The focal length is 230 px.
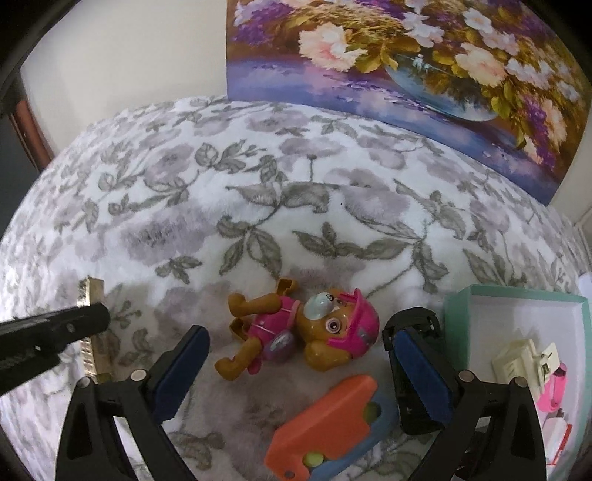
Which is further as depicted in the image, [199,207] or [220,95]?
[220,95]

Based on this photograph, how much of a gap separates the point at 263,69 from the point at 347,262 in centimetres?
29.5

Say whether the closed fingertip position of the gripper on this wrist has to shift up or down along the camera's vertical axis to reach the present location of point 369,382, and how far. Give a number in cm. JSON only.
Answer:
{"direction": "down", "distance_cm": 2.3}

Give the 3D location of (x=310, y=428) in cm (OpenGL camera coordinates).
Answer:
(0.5, -7.9, -8.6)

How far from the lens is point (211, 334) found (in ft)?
0.412

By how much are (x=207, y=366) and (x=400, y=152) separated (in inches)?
10.62

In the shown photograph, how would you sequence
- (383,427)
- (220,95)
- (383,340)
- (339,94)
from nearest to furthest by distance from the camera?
1. (383,427)
2. (383,340)
3. (339,94)
4. (220,95)

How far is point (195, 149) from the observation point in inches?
8.41

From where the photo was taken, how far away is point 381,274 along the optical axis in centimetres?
14.7

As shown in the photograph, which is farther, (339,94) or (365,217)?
(339,94)

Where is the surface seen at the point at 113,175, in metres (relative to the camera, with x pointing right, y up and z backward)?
(-0.235, 0.108, -0.200)

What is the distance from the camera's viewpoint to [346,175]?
19.3 cm

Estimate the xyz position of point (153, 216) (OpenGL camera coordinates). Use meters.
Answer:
(-0.116, 0.035, -0.150)

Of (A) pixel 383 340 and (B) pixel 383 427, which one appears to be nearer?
(B) pixel 383 427

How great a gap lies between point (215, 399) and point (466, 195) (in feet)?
0.954

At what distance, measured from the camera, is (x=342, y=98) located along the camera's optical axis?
247 mm

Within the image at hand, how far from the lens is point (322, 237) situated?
0.523 ft

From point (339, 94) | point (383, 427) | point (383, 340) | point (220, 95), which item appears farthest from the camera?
point (220, 95)

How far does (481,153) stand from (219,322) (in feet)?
1.262

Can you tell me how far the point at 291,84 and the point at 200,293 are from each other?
0.292 meters

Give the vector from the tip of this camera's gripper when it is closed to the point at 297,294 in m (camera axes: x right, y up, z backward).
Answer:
(-0.003, 0.016, -0.010)

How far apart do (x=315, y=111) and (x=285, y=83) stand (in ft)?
0.214

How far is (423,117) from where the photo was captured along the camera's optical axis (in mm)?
228

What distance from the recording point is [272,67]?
230 mm

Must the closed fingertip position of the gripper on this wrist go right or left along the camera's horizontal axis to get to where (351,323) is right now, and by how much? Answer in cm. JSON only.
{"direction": "right", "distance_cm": 2.2}

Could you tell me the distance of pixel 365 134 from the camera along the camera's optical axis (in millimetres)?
232

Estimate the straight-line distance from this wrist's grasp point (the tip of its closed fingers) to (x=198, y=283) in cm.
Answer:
7.3
